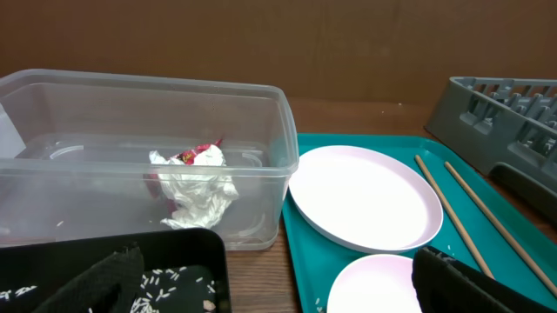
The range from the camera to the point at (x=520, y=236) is 0.338 m.
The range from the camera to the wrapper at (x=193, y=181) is 0.226 m.
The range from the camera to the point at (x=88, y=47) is 0.531 m.
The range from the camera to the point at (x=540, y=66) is 0.637 m.
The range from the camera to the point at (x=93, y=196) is 0.228 m.
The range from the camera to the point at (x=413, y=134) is 0.538 m.
